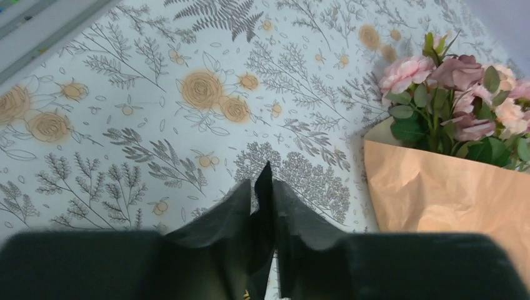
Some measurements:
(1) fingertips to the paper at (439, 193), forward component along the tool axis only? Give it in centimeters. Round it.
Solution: 7 centimeters.
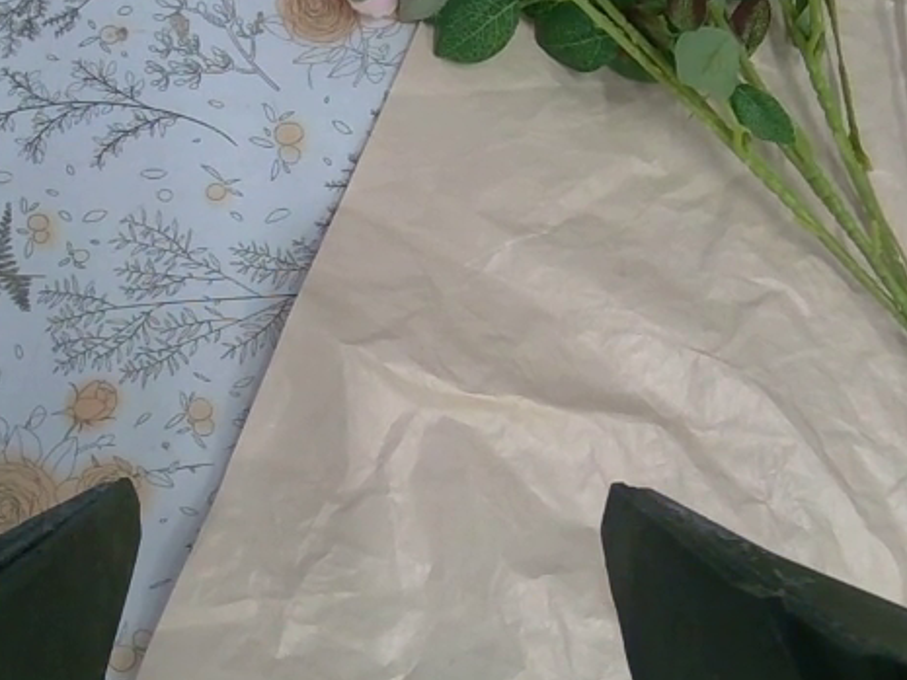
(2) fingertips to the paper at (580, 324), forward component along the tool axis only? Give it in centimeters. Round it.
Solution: 18 centimeters.
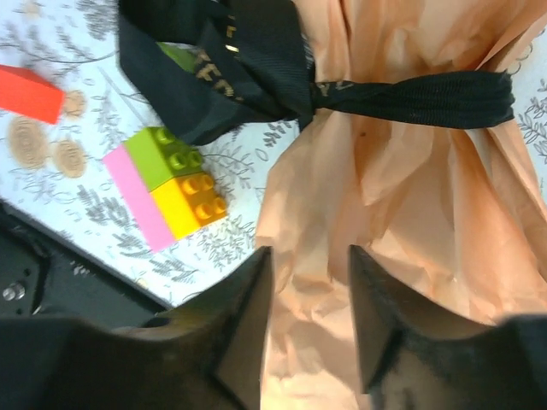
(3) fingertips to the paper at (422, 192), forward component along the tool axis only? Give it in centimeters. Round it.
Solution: 2 centimeters.
